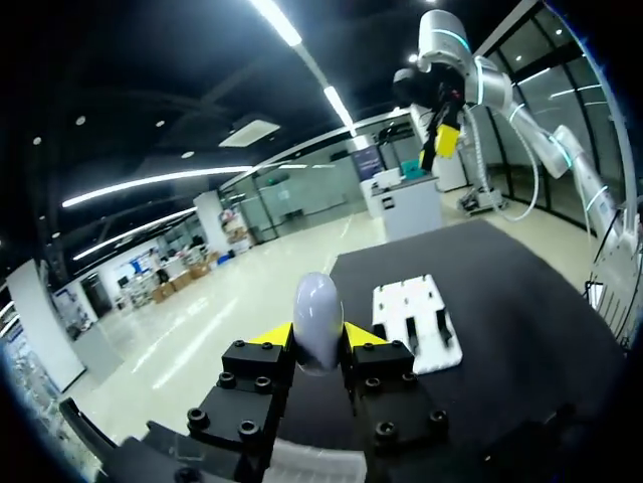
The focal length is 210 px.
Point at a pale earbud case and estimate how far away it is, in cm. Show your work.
Pixel: (315, 306)
Edges: (293, 319), (343, 322)
Apparent span = sqrt((343 - 293)^2 + (322 - 319)^2) = 50 px
Real span: about 2.5 cm
Depth = focal length * real span / apparent span = 210 * 2.5 / 50 = 10.5 cm
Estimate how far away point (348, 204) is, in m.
5.200
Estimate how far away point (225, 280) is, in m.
3.999
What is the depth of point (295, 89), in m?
2.525
